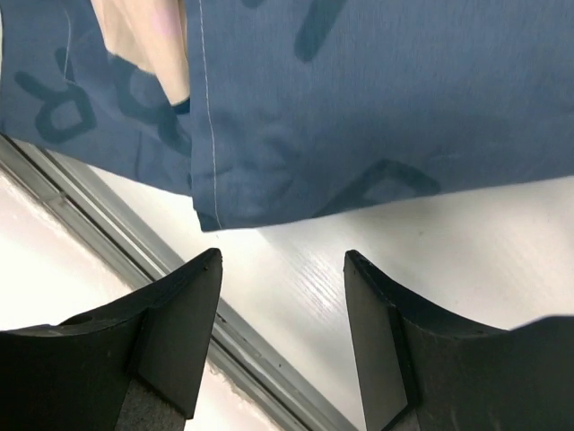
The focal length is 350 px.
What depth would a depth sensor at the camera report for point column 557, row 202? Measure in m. 0.204 metres
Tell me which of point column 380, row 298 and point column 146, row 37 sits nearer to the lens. Point column 380, row 298
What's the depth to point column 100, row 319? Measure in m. 0.074 metres
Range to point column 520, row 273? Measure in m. 0.218 metres
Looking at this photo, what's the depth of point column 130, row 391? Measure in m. 0.068 metres
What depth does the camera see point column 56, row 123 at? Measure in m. 0.245 metres
